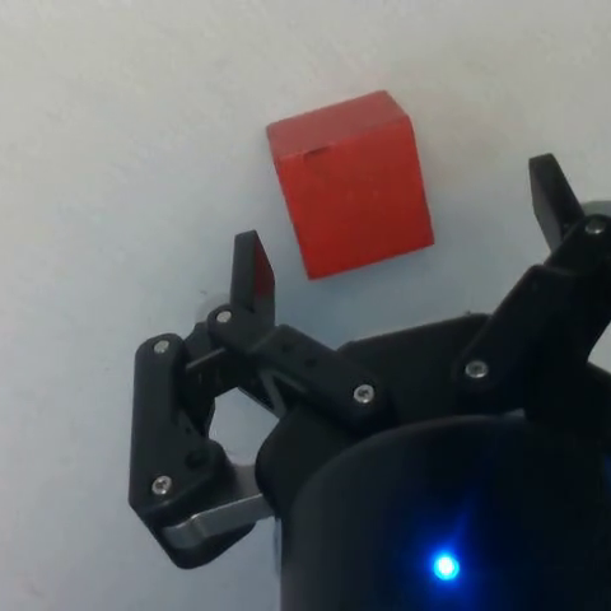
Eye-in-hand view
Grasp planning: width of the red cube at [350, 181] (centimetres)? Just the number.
4.9
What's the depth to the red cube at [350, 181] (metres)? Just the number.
0.275
